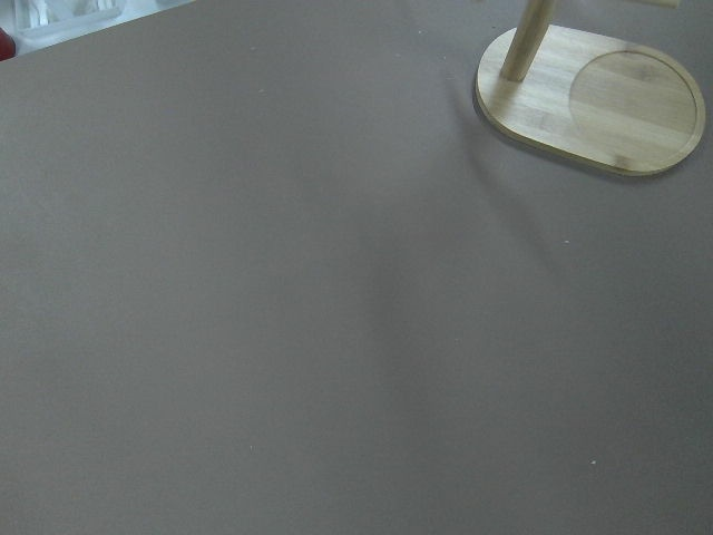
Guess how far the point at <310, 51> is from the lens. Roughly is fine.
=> about 522 millimeters
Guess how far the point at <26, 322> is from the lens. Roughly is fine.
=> about 460 millimeters
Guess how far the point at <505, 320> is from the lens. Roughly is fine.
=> about 451 millimeters
